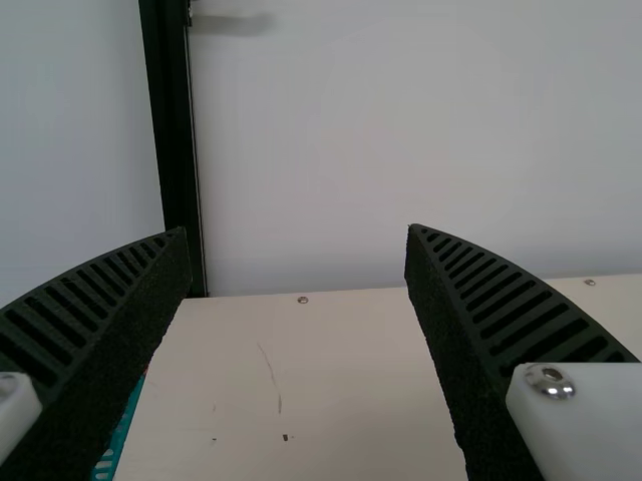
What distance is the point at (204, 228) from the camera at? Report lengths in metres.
It's about 0.532 m away.
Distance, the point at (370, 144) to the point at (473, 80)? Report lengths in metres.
0.157 m or so.
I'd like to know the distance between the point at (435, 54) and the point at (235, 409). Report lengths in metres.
About 0.464 m, straight-line.
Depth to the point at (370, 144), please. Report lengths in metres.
The point at (370, 144) sits about 0.520 m away.
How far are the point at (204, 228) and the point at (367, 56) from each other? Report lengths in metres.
Best guess: 0.306 m.
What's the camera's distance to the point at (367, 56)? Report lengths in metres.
I'd say 0.477 m.
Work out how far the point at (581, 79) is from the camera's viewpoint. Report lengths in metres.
Its depth is about 0.526 m.
